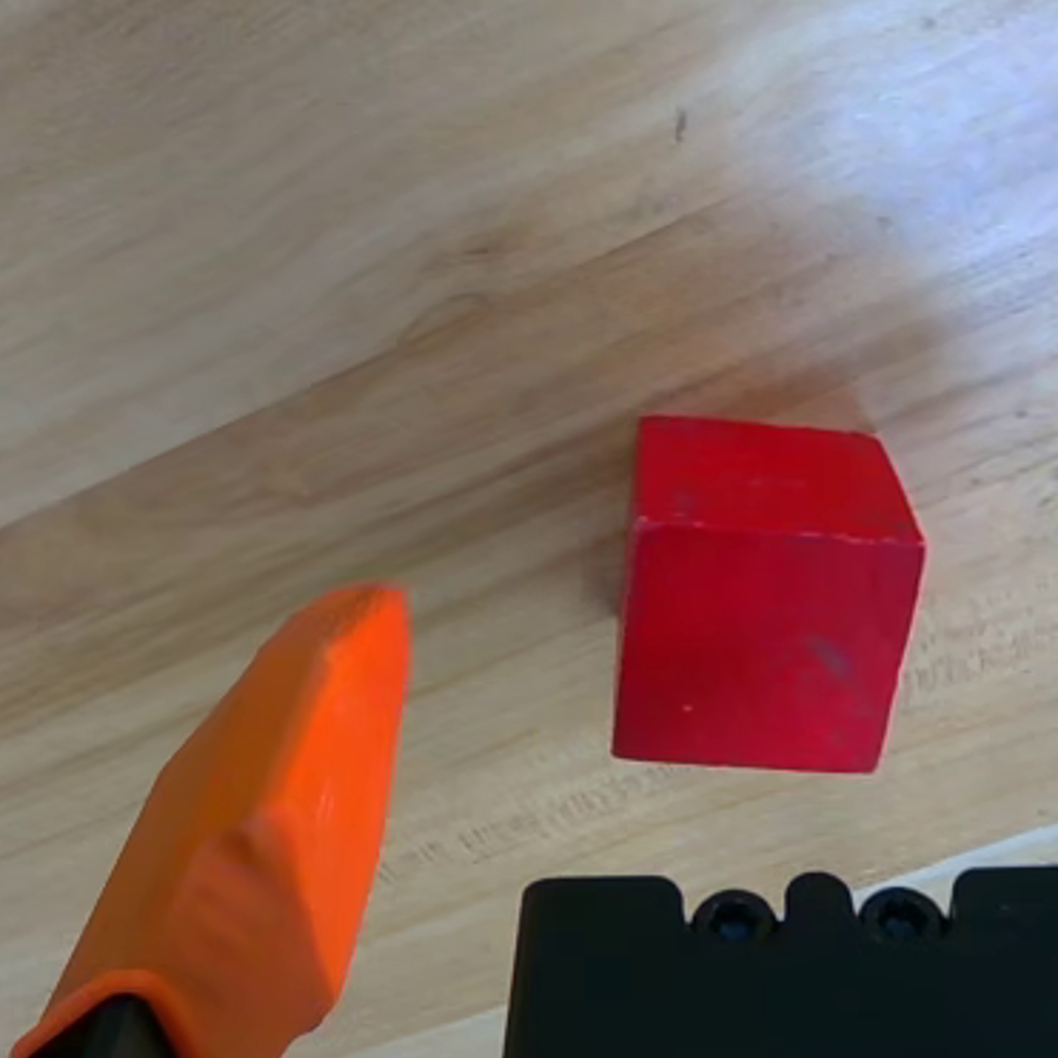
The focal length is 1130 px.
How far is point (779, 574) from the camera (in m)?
0.148
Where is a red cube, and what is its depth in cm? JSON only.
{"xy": [774, 571], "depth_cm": 14.8}
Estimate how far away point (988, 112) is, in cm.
16.4
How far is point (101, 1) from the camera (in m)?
0.155
